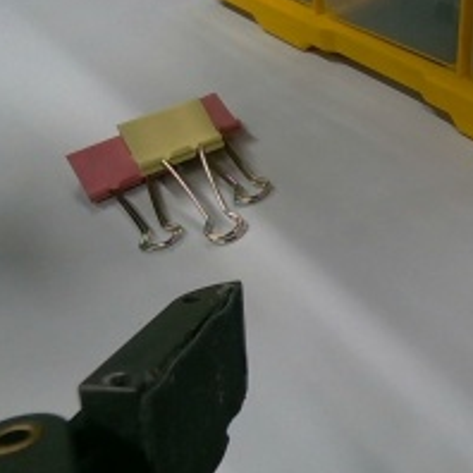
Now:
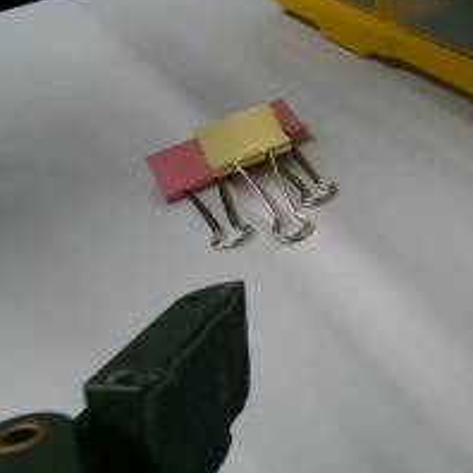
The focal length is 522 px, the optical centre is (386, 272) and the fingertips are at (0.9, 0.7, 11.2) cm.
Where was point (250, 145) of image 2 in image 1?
[179, 142]
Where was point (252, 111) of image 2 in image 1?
[181, 106]
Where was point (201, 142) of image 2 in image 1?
[127, 139]
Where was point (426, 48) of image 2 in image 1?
[363, 42]
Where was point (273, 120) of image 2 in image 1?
[204, 116]
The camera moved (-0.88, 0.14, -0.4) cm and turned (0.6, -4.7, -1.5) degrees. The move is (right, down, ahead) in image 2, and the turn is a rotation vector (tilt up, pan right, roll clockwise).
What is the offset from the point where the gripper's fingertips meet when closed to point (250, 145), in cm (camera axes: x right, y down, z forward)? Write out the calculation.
In image 1: (179, 142)
Lens distortion: small
Corrected for the turn = (179, 142) rotated by (-0.6, 4.7, 1.5) degrees = (231, 147)
Disparity in x = 231 - 250 = -19 px
Pixels from centre = 231 - 386 = -155 px
Depth = (focal length * move right - pixels from centre * move ahead) / disparity = (522 * (-0.88) - (-155) * (-0.4)) / (-19) = (-459.36 - 62) / (-19) = -521.36 / (-19) = 27.4 cm
Right of the camera = (x - centre x) * depth / focal length = (250 - 386) * 27.4 / 522 = -7.1 cm
Down from the camera = (y - centre y) * depth / focal length = (145 - 272) * 27.4 / 522 = -6.7 cm
Offset = (right, down, depth) - fingertips = (-7.1, -6.7, 27.4) - (0.9, 0.7, 11.2) = (-8.0, -7.4, 16.2) cm
Between the fingers? no
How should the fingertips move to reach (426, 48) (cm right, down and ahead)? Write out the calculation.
In image 1: (363, 42)
Lens distortion: small
Corrected for the turn = (363, 42) rotated by (-0.6, 4.7, 1.5) degrees = (412, 48)
Disparity in x = 412 - 426 = -14 px
Pixels from centre = 412 - 386 = 26 px
Depth = (focal length * move right - pixels from centre * move ahead) / disparity = (522 * (-0.88) - 26 * (-0.4)) / (-14) = (-459.36 - (-10.4)) / (-14) = -448.96 / (-14) = 32.1 cm
Right of the camera = (x - centre x) * depth / focal length = (426 - 386) * 32.1 / 522 = 2.5 cm
Down from the camera = (y - centre y) * depth / focal length = (48 - 272) * 32.1 / 522 = -13.8 cm
Offset = (right, down, depth) - fingertips = (2.5, -13.8, 32.1) - (0.9, 0.7, 11.2) = (1.6, -14.5, 20.9) cm
Between the fingers? no
